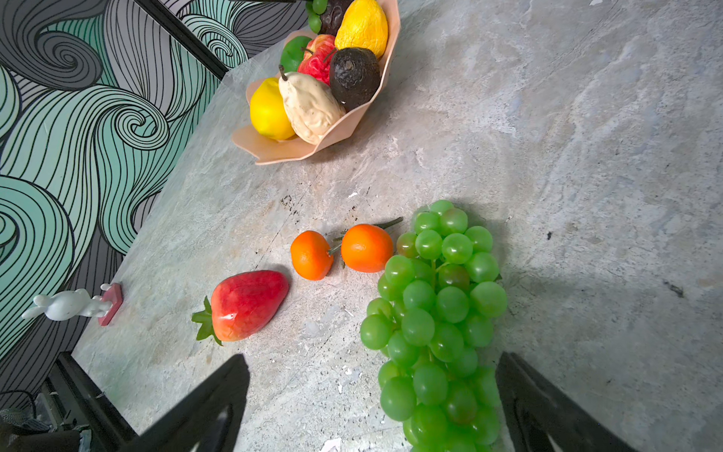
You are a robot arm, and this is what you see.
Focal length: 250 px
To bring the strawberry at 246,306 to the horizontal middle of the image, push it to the right.
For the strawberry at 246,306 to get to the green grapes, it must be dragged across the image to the right.
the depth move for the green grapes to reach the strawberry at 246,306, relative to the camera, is farther
